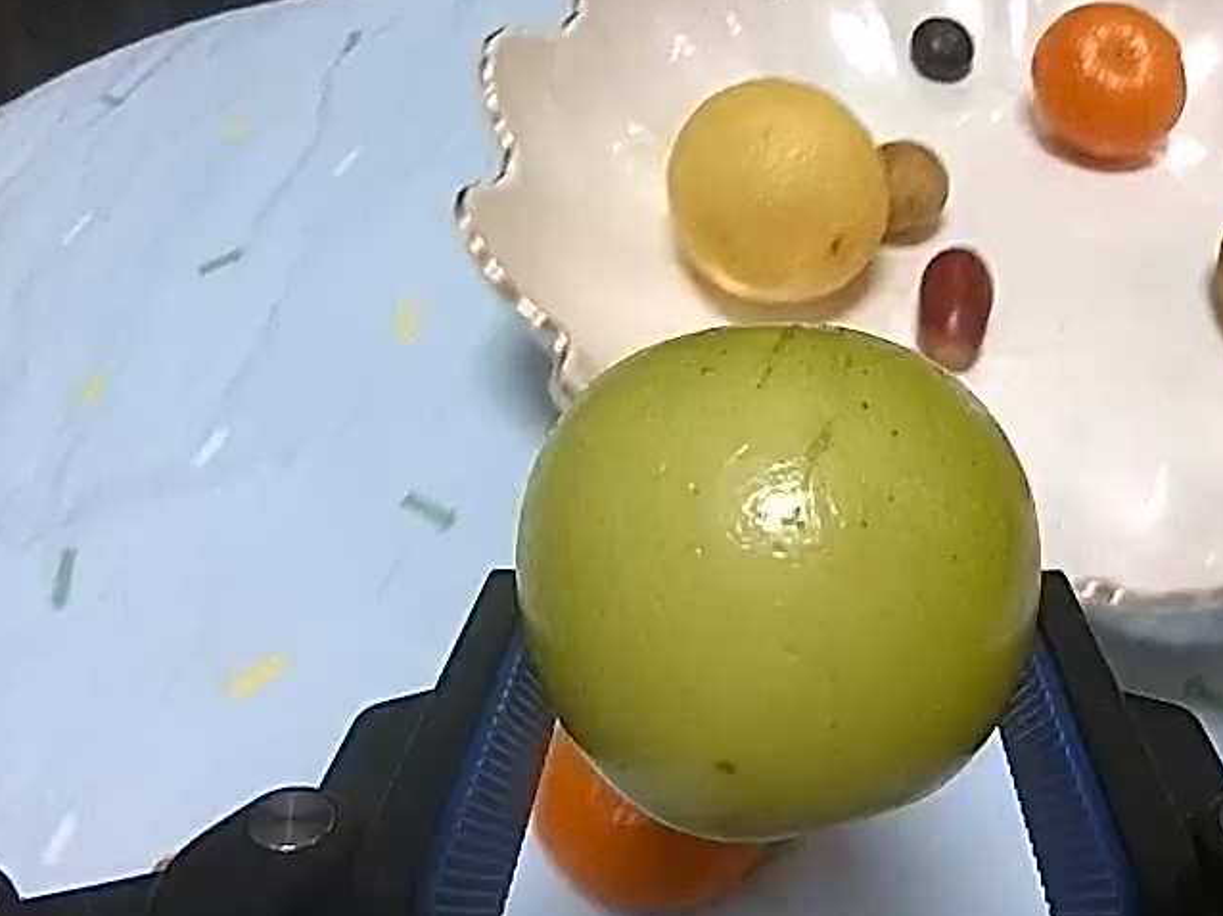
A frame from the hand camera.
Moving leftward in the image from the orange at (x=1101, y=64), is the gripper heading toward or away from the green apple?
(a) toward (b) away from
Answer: a
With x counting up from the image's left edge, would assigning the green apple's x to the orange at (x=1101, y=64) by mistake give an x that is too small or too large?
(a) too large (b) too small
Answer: b
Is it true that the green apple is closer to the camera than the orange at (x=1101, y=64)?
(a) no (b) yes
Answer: b
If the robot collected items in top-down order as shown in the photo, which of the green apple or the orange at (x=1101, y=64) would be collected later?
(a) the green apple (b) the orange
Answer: a
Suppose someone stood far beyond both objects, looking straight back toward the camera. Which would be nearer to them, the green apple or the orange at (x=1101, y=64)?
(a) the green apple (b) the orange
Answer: b
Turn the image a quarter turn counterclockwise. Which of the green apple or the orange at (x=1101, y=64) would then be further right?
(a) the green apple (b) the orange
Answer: a
